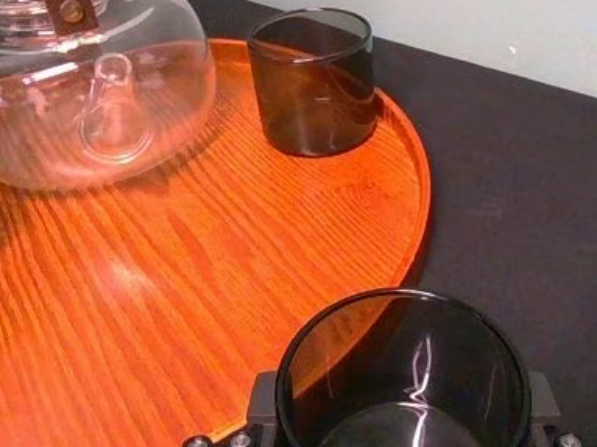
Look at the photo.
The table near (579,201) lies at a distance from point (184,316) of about 7.6 in.
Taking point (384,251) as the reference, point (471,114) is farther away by 3.4 in.
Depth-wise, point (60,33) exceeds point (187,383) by 2.0 in.
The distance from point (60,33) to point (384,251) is 6.8 in.
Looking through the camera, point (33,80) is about 11.7 in away.
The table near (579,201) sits 11.3 in from the camera.
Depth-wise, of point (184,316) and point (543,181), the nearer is point (184,316).
